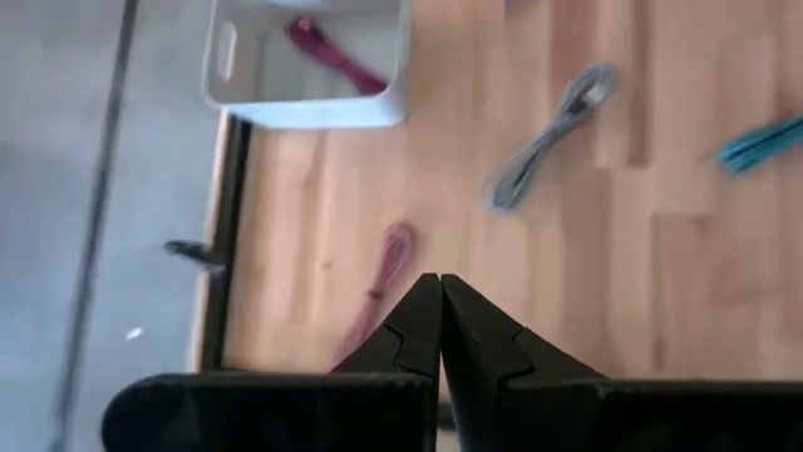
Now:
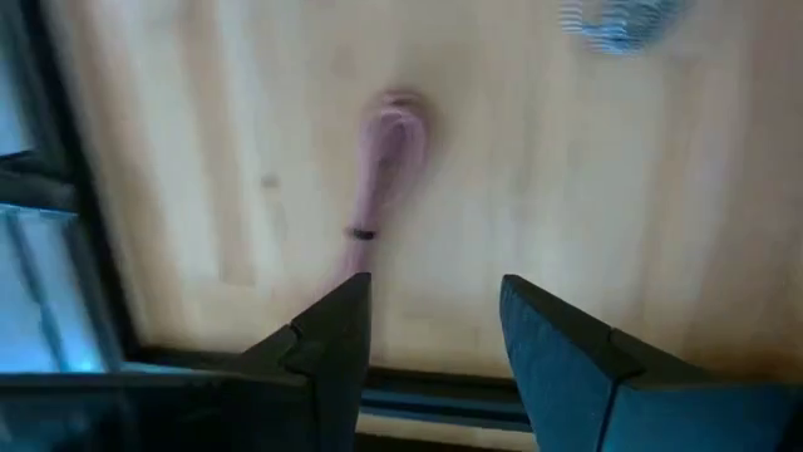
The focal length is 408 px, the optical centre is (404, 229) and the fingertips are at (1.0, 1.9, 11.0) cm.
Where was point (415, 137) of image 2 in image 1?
[406, 244]
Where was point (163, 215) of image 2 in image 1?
[265, 283]
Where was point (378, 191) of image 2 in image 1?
[385, 270]
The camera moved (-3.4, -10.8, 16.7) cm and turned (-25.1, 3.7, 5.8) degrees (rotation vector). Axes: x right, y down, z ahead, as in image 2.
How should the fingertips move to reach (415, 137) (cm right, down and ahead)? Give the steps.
Same point in image 1: (406, 244)
Lens distortion: small
Without the rotation = (406, 244) rotated by (25.1, -3.7, -5.8) degrees = (370, 57)
Shift in y = 57 − 137 = -80 px
Pixels from centre = 57 − 229 = -172 px
Depth = (focal length × move down − pixels from centre × move ahead) ÷ shift = (408 × (-10.8) − (-172) × 16.7) ÷ (-80) = (-4406.4 − (-2872.4)) ÷ (-80) = -1534 ÷ (-80) = 19.2 cm
Right of the camera = (x − centre x) × depth ÷ focal length = (415 − 404) × 19.2 ÷ 408 = 0.5 cm
Down from the camera = (y − centre y) × depth ÷ focal length = (137 − 229) × 19.2 ÷ 408 = -4.3 cm
From the fingertips = (right, down, depth) − fingertips = (0.5, -4.3, 19.2) − (1.0, 1.9, 11.0) = (-0.5, -6.2, 8.2) cm
Between the fingers? no
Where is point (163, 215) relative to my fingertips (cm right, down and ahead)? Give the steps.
Same point in image 1: (265, 283)
Lens distortion: small
Without the rotation = (265, 283) rotated by (25.1, -3.7, -5.8) degrees = (227, 116)
Shift in y = 116 − 215 = -99 px
Pixels from centre = 116 − 229 = -113 px
Depth = (focal length × move down − pixels from centre × move ahead) ÷ shift = (408 × (-10.8) − (-113) × 16.7) ÷ (-99) = (-4406.4 − (-1887.1)) ÷ (-99) = -2519.3 ÷ (-99) = 25.4 cm
Right of the camera = (x − centre x) × depth ÷ focal length = (163 − 404) × 25.4 ÷ 408 = -15.0 cm
Down from the camera = (y − centre y) × depth ÷ focal length = (215 − 229) × 25.4 ÷ 408 = -0.9 cm
From the fingertips = (right, down, depth) − fingertips = (-15.0, -0.9, 25.4) − (1.0, 1.9, 11.0) = (-16.0, -2.8, 14.4) cm
Between the fingers? no
